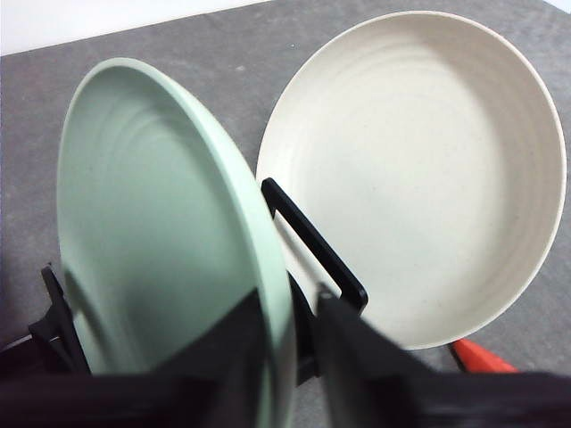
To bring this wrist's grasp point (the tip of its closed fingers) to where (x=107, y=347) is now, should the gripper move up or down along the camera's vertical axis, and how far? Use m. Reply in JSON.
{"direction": "down", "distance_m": 0.045}

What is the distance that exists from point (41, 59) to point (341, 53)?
1.264 feet

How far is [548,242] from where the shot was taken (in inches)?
7.67

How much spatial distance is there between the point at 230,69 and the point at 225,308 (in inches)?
16.53

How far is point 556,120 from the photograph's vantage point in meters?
0.19

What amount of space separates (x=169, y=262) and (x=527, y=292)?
293mm

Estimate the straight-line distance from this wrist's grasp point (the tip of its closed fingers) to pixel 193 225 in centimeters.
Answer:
4.9

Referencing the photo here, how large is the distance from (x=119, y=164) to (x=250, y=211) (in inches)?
3.96

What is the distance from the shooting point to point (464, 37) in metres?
0.22

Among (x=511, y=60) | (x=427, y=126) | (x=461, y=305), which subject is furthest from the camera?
(x=427, y=126)

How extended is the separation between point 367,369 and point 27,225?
13.62 inches

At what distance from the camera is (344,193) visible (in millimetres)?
290

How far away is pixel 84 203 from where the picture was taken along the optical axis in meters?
0.22

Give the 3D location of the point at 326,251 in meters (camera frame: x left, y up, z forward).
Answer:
(-0.021, -0.022, 0.244)

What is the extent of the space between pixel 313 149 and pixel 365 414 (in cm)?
24.0

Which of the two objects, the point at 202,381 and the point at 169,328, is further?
the point at 169,328

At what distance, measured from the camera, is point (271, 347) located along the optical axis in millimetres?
106

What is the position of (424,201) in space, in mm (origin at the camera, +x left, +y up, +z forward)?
(-82, 8, 251)

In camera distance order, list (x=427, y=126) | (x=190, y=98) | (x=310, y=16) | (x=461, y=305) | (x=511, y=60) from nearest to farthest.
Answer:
(x=190, y=98) → (x=511, y=60) → (x=461, y=305) → (x=427, y=126) → (x=310, y=16)

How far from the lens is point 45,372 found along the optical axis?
0.26 metres

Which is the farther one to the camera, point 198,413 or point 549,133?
point 549,133

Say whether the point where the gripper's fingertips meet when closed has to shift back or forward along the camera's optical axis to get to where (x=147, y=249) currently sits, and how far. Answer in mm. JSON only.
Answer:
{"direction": "forward", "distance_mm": 48}

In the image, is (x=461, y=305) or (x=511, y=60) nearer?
(x=511, y=60)

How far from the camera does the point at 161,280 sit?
175 millimetres

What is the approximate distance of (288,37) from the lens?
1.828 feet

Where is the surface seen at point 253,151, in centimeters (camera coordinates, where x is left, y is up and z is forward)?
(3.9, 6.5, 41.1)

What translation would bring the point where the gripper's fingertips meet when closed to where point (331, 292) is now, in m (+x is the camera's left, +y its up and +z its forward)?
(-0.026, -0.024, 0.131)
